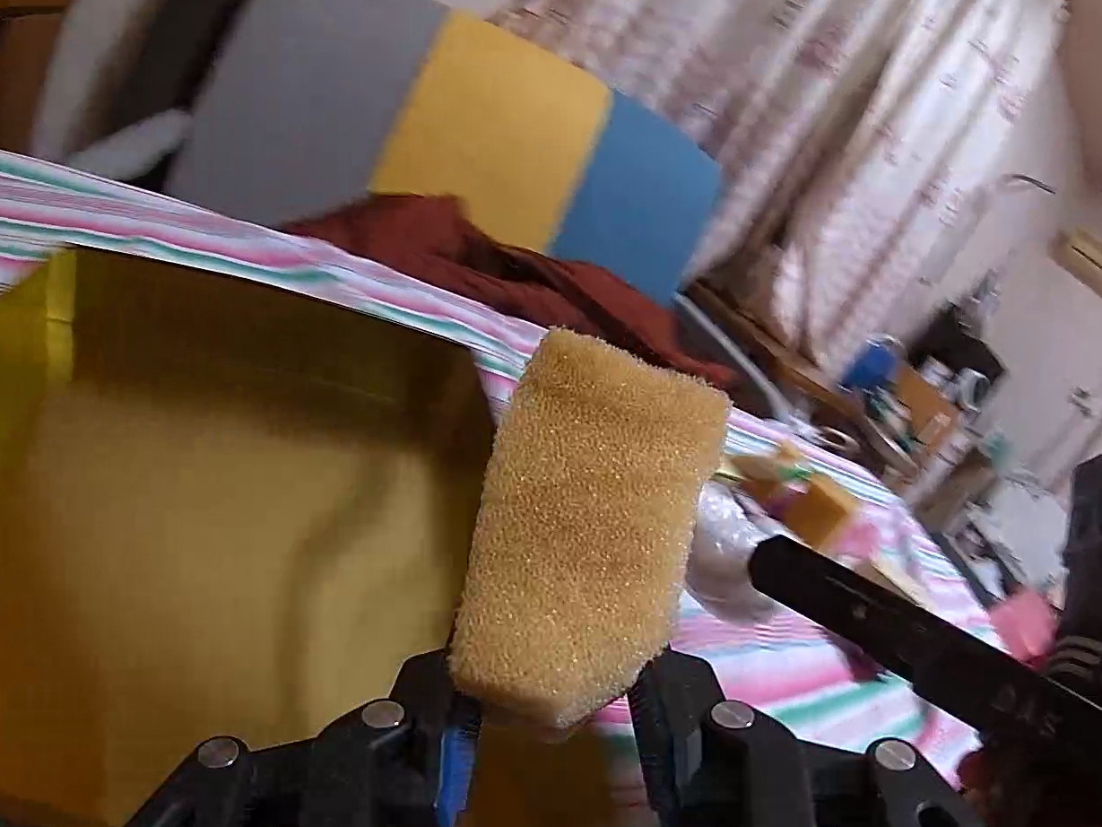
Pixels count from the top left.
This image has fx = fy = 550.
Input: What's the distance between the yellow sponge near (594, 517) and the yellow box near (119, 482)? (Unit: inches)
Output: 8.3 in
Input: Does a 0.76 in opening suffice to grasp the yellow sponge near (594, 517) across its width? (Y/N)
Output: N
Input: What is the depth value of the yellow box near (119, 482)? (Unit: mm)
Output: Roughly 179 mm.
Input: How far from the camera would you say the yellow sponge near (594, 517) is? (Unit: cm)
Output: About 8.7 cm.
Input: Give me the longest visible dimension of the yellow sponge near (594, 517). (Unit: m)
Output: Probably 0.061 m.
